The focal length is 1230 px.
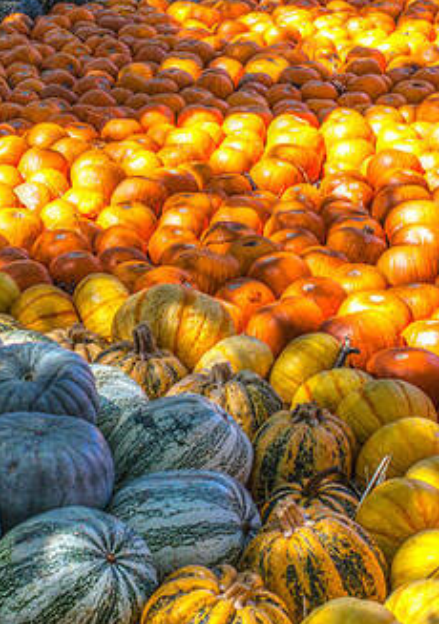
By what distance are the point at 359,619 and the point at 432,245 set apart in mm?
2453

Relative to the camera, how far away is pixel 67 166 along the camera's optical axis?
585 centimetres

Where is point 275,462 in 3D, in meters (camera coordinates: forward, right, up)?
(3.72, 0.16, -0.44)

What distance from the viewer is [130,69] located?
711cm

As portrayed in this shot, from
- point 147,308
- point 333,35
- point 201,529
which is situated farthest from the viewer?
point 333,35

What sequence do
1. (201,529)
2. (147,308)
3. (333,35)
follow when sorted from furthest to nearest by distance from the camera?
(333,35)
(147,308)
(201,529)

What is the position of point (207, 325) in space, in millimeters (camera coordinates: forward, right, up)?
(4368, -46, -45)

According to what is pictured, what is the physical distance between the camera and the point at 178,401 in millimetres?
3733

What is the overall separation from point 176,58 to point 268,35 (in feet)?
3.07

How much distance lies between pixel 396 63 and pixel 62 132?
245 centimetres

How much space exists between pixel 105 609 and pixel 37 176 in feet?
9.96

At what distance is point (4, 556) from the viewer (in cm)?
310

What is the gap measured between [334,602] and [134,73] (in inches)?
182

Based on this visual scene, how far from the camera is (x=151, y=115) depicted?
6402 mm

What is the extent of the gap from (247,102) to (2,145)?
1.49 metres

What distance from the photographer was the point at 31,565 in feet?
10.0

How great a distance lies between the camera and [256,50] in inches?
303

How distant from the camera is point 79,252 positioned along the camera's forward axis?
5037mm

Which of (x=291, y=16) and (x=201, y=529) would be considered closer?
(x=201, y=529)

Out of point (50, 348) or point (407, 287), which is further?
point (407, 287)

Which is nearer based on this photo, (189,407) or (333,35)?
(189,407)

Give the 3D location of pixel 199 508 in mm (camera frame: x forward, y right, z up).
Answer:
(3334, -56, -520)

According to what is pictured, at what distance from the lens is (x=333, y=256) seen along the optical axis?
16.3 feet
